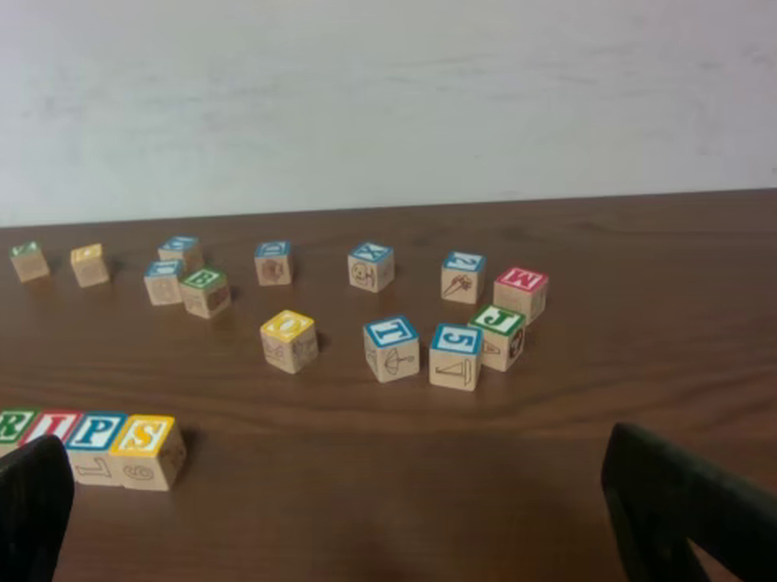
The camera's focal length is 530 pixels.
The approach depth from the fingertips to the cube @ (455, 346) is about 22 cm.
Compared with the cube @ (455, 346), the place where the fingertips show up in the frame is lower.
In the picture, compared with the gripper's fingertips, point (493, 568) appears lower.
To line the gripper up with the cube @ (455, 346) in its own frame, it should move 8 cm to the right and 10 cm down.
